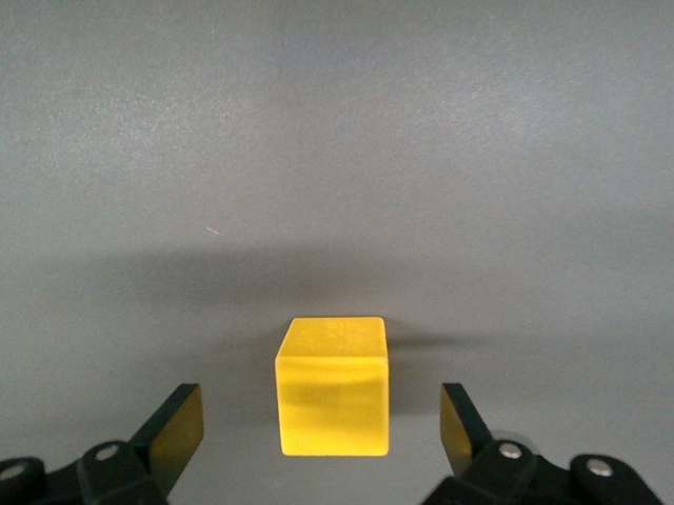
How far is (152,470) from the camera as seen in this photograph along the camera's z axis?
0.11 m

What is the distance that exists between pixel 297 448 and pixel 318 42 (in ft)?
0.60

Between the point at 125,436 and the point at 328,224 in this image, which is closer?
the point at 328,224

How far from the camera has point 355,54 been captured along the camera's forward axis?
0.19m

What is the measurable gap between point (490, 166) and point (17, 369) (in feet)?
0.92

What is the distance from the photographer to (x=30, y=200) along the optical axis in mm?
211

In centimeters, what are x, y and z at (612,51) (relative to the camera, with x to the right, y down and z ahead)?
(12.9, -9.6, 19.1)

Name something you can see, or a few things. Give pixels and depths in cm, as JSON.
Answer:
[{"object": "block", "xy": [331, 383], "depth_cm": 16.4}]

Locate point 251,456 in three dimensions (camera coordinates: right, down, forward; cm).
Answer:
(-5.2, 11.8, 23.6)

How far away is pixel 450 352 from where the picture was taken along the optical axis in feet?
0.72

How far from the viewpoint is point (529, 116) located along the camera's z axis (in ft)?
0.65

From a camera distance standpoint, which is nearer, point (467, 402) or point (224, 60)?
point (467, 402)

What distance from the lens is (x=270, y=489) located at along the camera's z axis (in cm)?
24.0

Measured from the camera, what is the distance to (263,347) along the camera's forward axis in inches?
8.78

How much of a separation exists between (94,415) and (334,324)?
154 millimetres

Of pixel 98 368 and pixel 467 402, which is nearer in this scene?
pixel 467 402

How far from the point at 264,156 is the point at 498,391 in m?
0.18

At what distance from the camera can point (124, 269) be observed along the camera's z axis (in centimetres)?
21.7
